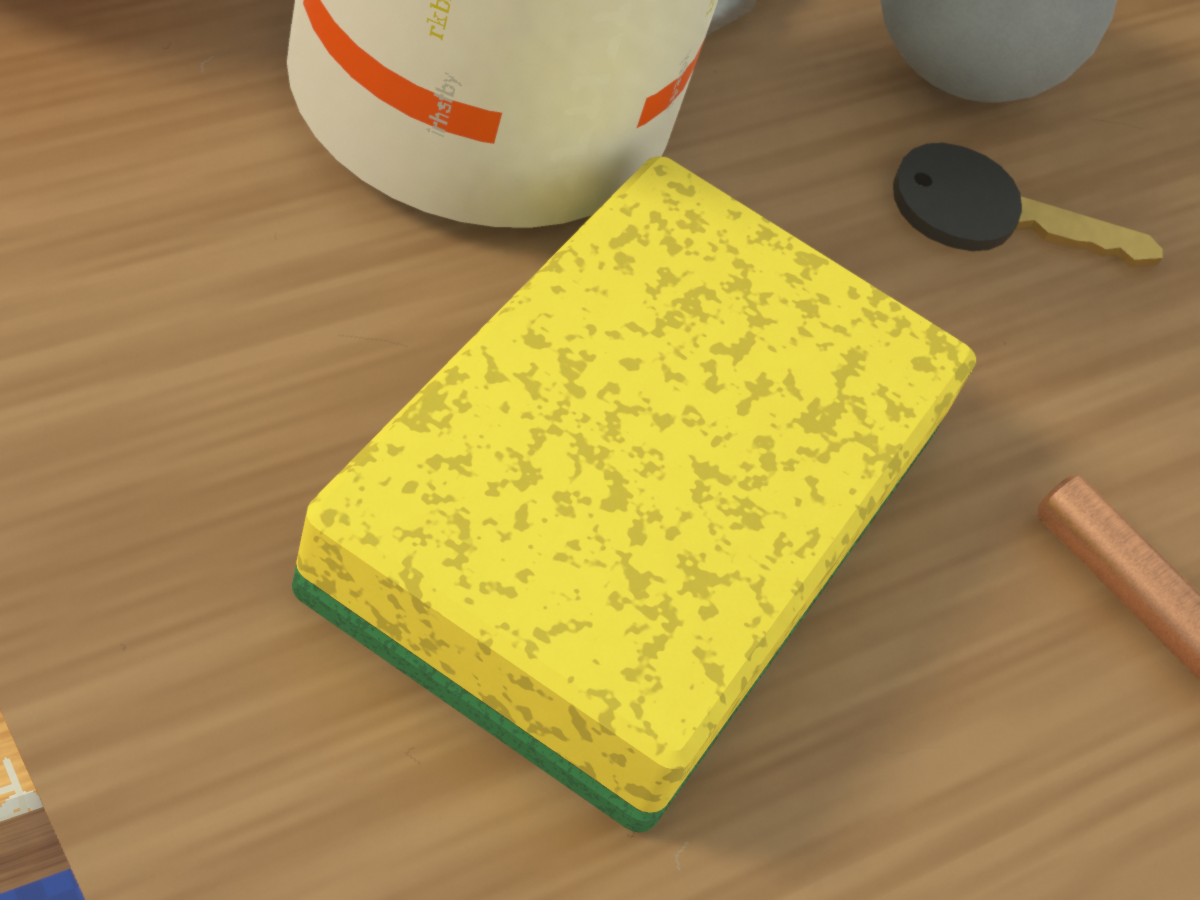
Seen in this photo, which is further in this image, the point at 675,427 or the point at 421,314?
the point at 421,314

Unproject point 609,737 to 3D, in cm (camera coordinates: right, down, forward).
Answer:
(0.1, 4.3, 31.4)

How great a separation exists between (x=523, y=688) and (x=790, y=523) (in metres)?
0.054

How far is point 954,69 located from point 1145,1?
3.36 inches

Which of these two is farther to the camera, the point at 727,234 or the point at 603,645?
the point at 727,234

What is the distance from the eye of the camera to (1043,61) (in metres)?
0.425

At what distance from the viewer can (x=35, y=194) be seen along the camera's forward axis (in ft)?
1.240

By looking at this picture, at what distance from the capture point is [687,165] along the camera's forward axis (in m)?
0.421

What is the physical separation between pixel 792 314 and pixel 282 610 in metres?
0.104

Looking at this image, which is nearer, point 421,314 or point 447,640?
point 447,640

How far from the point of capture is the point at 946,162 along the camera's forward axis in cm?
43.4

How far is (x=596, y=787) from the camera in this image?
326 millimetres

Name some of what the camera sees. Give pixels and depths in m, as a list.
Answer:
- key [995,207]: 0.429 m

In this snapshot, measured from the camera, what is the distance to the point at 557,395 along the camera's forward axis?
13.62 inches

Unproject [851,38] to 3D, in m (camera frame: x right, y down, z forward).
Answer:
(0.055, -0.090, 0.456)

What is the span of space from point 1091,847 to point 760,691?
0.061 meters

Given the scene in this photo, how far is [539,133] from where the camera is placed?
37.2 centimetres

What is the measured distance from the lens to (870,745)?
34.8cm
